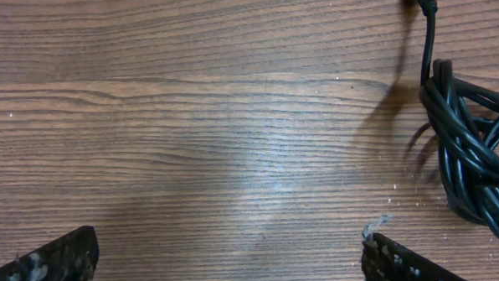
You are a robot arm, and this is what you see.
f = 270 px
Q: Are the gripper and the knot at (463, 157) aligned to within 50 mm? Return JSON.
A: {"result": false}
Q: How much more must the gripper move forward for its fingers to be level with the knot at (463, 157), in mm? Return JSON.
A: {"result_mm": 51}
